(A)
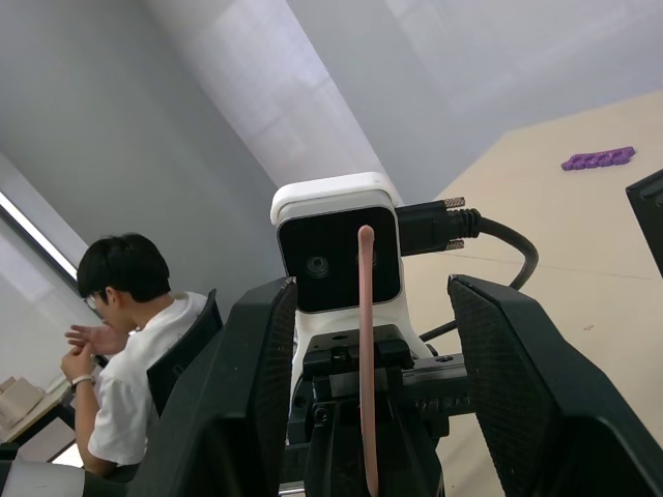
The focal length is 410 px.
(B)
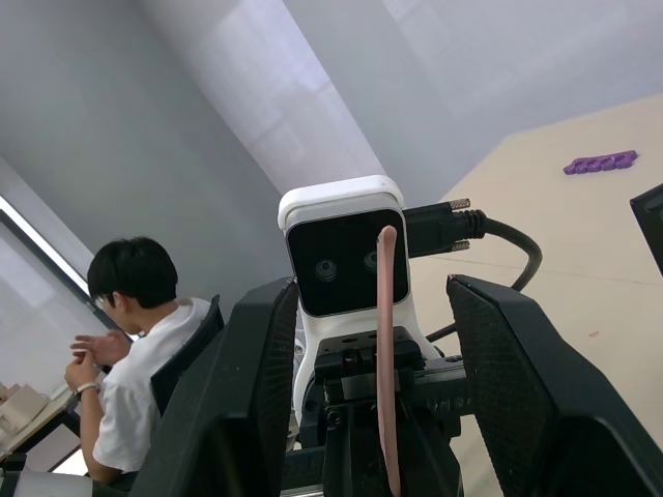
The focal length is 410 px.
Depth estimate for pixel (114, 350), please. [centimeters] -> 114.4 centimeters
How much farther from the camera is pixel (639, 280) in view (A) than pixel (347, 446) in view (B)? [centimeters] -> 22.2 centimeters
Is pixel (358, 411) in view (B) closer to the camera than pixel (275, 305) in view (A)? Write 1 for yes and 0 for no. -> 0
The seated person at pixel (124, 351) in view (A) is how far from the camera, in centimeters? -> 106.2 centimeters
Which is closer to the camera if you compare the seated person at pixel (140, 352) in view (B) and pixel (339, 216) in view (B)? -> pixel (339, 216) in view (B)
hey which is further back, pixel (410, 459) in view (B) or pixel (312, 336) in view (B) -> pixel (312, 336) in view (B)
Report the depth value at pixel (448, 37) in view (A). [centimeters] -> 96.8 centimeters
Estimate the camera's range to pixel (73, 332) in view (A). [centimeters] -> 114.5 centimeters
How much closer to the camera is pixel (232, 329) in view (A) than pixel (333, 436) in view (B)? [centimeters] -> 4.6 centimeters
